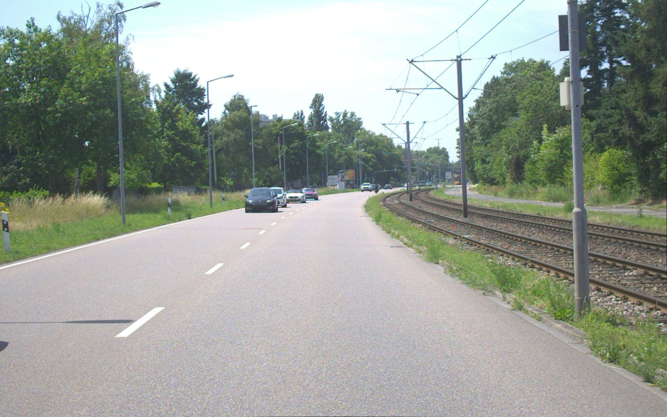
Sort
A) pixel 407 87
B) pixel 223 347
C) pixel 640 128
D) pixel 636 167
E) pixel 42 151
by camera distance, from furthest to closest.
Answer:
pixel 636 167, pixel 42 151, pixel 640 128, pixel 407 87, pixel 223 347

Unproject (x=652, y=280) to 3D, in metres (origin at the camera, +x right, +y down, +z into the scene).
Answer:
(5.01, 1.19, 18.57)

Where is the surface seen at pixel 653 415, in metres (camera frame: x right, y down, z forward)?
(2.16, 1.40, 7.96)

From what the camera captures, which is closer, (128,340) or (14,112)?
(128,340)

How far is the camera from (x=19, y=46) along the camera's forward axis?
6585cm

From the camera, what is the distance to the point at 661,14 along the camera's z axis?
6212 cm

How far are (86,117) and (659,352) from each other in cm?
6058

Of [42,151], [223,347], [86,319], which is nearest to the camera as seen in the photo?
[223,347]

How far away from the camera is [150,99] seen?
219 feet

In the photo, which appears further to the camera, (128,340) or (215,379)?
(128,340)

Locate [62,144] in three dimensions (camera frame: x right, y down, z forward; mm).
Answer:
(-14421, -3211, 63948)

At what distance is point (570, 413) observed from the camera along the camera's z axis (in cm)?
801

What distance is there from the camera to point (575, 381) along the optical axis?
9.28m

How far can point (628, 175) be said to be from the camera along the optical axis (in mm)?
73407

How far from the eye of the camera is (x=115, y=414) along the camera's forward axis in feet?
26.1

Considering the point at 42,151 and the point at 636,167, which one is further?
the point at 636,167

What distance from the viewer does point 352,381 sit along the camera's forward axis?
925 cm

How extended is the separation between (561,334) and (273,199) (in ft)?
192

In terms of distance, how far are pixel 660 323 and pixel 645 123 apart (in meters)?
54.0

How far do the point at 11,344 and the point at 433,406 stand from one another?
5.08m

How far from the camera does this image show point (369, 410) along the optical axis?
8035mm

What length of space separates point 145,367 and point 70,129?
58.8 meters

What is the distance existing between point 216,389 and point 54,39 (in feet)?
194
